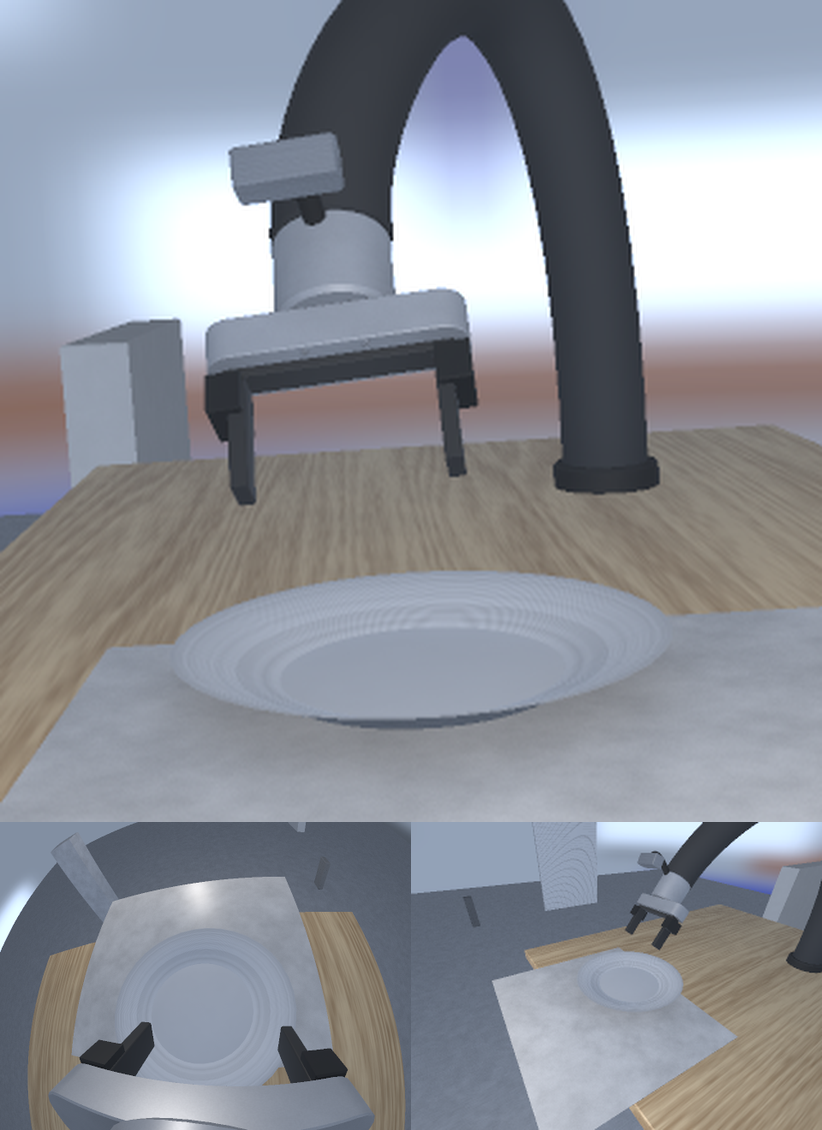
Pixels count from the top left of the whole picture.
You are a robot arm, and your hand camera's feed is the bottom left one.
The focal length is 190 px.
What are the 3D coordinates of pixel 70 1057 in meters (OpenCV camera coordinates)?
(-0.245, 0.142, 0.261)

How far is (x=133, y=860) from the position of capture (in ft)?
6.758

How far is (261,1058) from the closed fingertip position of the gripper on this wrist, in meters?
0.090

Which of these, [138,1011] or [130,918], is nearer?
[138,1011]

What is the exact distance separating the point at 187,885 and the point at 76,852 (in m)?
1.026

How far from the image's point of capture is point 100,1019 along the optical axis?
28.0 cm

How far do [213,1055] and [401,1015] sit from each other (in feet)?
4.360

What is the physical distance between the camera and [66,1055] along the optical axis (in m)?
0.263

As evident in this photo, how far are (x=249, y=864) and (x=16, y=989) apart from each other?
9.935 ft

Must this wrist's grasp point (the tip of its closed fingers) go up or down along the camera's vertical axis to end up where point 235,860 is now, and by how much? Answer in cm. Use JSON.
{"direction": "up", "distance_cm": 119.0}

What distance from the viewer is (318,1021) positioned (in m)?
0.215

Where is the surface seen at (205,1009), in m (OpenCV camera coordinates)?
(-0.001, 0.045, 0.250)

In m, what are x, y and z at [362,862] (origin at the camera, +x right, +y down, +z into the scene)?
(1.790, -1.352, 1.384)

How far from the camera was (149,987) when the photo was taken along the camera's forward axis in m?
0.276

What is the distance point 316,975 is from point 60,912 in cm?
280.8

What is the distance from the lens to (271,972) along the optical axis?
0.240 meters

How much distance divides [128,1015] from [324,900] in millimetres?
1549

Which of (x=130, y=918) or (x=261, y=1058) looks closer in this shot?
(x=261, y=1058)

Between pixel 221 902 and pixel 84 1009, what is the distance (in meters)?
0.322

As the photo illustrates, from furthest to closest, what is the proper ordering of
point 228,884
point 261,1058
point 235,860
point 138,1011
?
point 235,860 → point 228,884 → point 138,1011 → point 261,1058

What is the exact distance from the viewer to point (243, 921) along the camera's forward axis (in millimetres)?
308

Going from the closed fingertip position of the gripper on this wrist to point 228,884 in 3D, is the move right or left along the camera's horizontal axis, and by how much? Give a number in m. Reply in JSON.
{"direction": "right", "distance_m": 0.037}

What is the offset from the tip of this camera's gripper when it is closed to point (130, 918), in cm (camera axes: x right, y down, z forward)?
(-16.6, -16.9, 22.2)

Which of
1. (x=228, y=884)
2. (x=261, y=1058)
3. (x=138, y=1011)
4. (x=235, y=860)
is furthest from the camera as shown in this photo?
(x=235, y=860)

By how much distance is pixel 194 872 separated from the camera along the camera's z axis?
161.0cm

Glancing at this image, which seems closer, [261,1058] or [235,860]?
[261,1058]

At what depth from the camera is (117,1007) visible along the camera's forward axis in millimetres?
256
